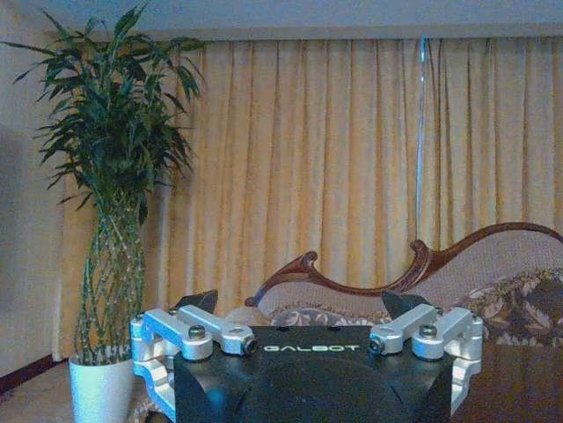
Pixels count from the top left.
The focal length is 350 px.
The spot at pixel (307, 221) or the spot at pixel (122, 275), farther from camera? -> The spot at pixel (307, 221).
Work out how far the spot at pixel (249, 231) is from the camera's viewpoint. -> 2.39 m.
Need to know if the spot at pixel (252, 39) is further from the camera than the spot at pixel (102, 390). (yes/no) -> Yes.
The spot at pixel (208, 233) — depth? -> 2.41 m.
